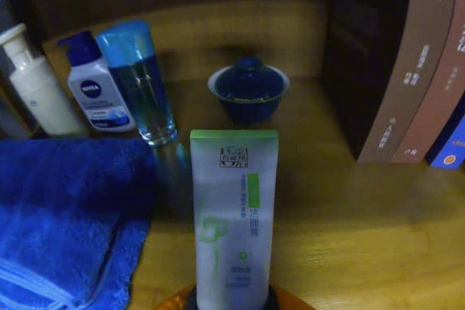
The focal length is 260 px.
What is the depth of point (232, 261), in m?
0.113
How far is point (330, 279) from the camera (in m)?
0.159
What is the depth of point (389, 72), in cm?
13.7
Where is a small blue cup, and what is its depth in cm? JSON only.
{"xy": [248, 85], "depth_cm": 21.3}
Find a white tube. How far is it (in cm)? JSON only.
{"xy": [233, 154], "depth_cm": 11.2}
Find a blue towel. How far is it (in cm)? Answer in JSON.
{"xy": [55, 196], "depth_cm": 14.3}
